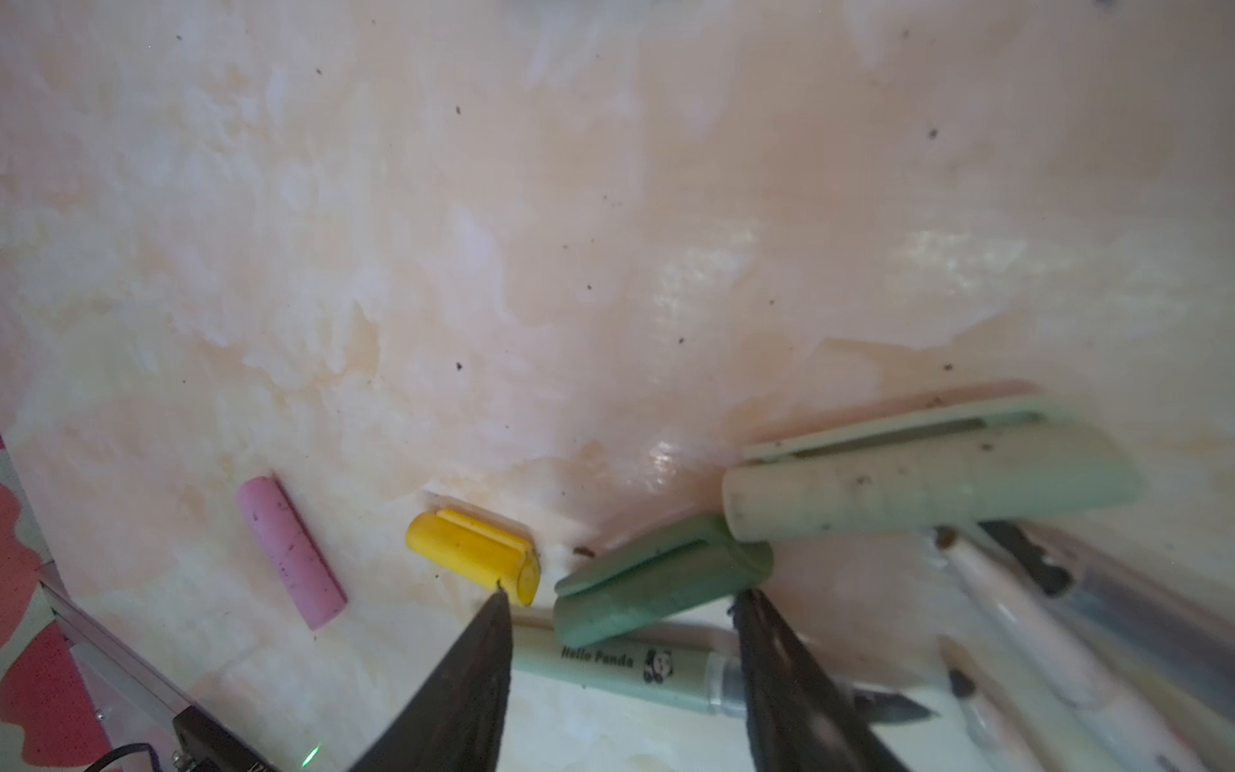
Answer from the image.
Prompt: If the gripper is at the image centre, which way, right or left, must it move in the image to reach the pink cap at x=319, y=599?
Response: Left.

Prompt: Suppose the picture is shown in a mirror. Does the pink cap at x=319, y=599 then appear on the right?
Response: Yes.

